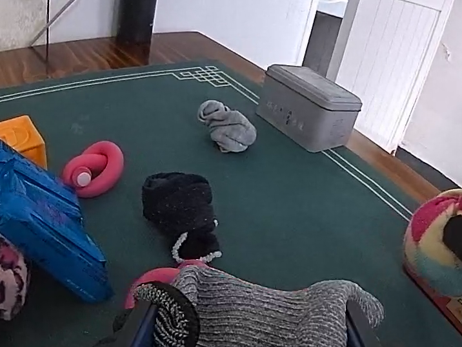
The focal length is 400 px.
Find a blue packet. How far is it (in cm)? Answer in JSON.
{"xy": [42, 223], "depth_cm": 19.7}
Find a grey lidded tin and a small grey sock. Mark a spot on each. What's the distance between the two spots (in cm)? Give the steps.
Grey lidded tin: pixel (310, 113), depth ≈ 44.4 cm
Small grey sock: pixel (229, 126), depth ≈ 40.7 cm
Difference across the image ≈ 9.4 cm
Depth difference = 44.4 - 40.7 = 3.7 cm
Straight-line distance = sqrt(difference across the image^2 + depth difference^2) = sqrt(9.4^2 + 3.7^2) = 10.1 cm
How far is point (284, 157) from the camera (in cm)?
44.0
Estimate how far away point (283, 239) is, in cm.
33.4
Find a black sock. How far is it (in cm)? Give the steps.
Pixel: (180, 207)
Edge pixels: (147, 220), (216, 214)
Size in pixels = sqrt((216 - 147)^2 + (220 - 214)^2) = 69 px
Physical size ≈ 5.2 cm
Depth = focal length * physical size / size in pixels = 400 * 5.2 / 69 = 30.1 cm
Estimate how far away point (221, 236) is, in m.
0.321
